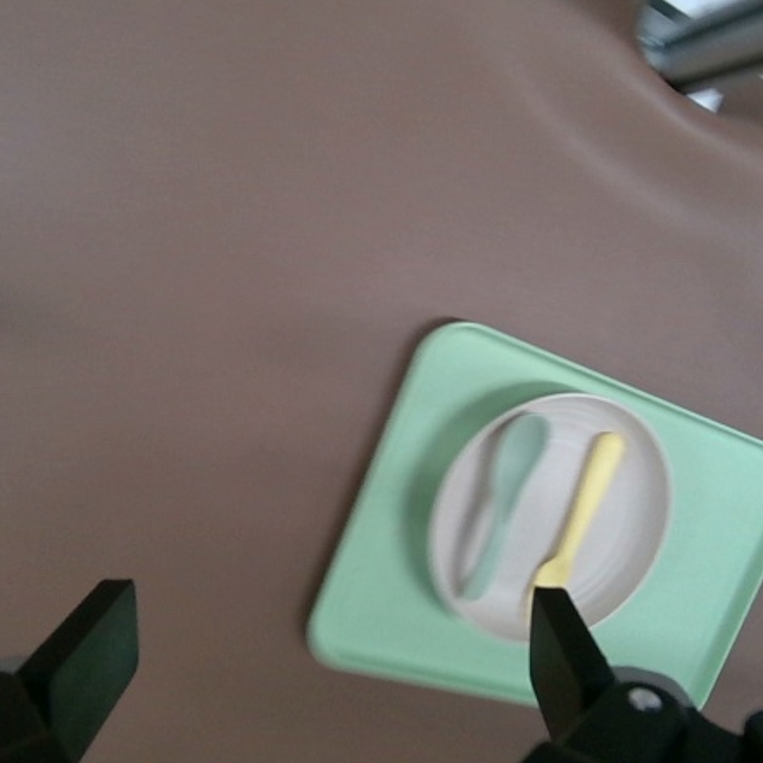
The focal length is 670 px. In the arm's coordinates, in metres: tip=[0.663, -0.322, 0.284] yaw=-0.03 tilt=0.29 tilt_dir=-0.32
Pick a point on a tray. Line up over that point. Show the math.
Tray: at (380, 622)
Spot straight below the gripper: (239, 395)
Error right in the image ≈ 0.092 m
Error up in the image ≈ -0.176 m
Image right, in the arm's axes = (cos(yaw), sin(yaw)) = (cos(-0.03), sin(-0.03)) = (1.000, -0.030)
Image up, in the arm's axes = (-sin(yaw), cos(yaw)) = (0.030, 1.000)
Move = error right × image right + error up × image up = 0.092 × (1.000, -0.030) + (-0.176) × (0.030, 1.000) = (0.087, -0.179) m
Goal = tip + move = (0.663, -0.322) + (0.087, -0.179) = (0.750, -0.501) m
Distance to move = √(0.087² + (-0.179)²) = 0.199 m
Lined up before moving (within 0.02 m)? 0.199 ≥ 0.02, so no
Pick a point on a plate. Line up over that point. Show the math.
Plate: at (622, 544)
Spot straight below the gripper: (239, 395)
Error right in the image ≈ 0.288 m
Error up in the image ≈ -0.139 m
Image right, in the arm's axes = (cos(yaw), sin(yaw)) = (cos(-0.03), sin(-0.03)) = (1.000, -0.030)
Image up, in the arm's axes = (-sin(yaw), cos(yaw)) = (0.030, 1.000)
Move = error right × image right + error up × image up = 0.288 × (1.000, -0.030) + (-0.139) × (0.030, 1.000) = (0.284, -0.148) m
Goal = tip + move = (0.663, -0.322) + (0.284, -0.148) = (0.947, -0.470) m
Distance to move = √(0.284² + (-0.148)²) = 0.320 m
Lined up before moving (within 0.02 m)? 0.320 ≥ 0.02, so no
